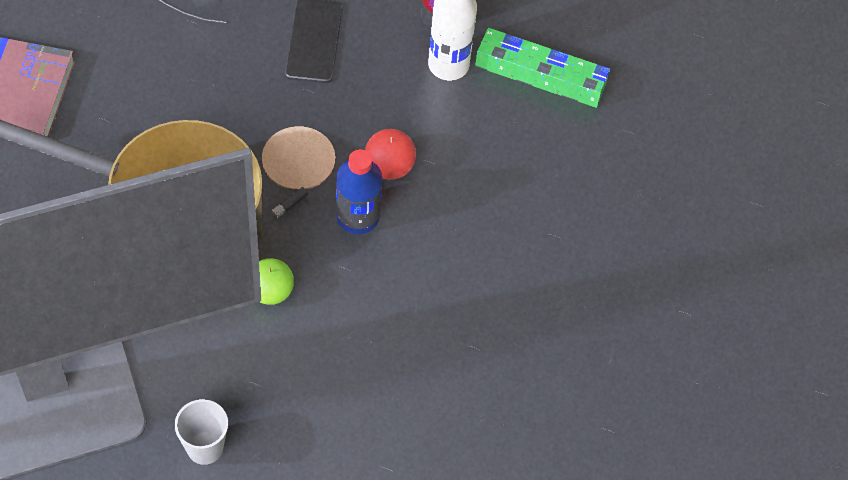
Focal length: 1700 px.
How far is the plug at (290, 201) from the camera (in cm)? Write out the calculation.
Real size ≈ 5.6 cm
Endpoints: (274, 214), (306, 190)
Size in pixels = sqrt((306 - 274)^2 + (214 - 190)^2) = 40 px
Depth = focal length * real size / size in pixels = 1700 * 5.6 / 40 = 238.0 cm
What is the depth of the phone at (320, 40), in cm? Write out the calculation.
Real size ≈ 6.8 cm
Endpoints: (290, 37), (337, 43)
Size in pixels = sqrt((337 - 290)^2 + (43 - 37)^2) = 47 px
Depth = focal length * real size / size in pixels = 1700 * 6.8 / 47 = 246.0 cm
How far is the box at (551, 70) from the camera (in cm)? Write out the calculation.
Real size ≈ 18.7 cm
Endpoints: (480, 46), (603, 88)
Size in pixels = sqrt((603 - 480)^2 + (88 - 46)^2) = 130 px
Depth = focal length * real size / size in pixels = 1700 * 18.7 / 130 = 244.5 cm
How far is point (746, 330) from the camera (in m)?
2.284
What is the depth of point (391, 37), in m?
2.487
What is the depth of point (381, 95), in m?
2.436
